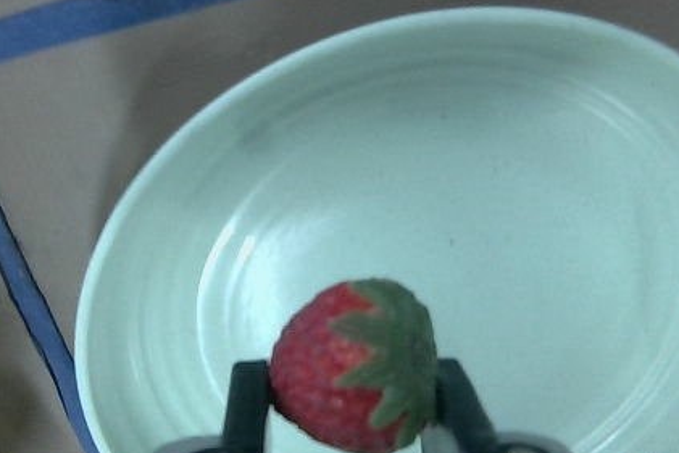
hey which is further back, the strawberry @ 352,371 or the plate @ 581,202 plate
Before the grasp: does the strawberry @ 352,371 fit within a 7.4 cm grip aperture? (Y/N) Y.
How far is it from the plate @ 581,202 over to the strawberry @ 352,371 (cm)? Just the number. 11.0
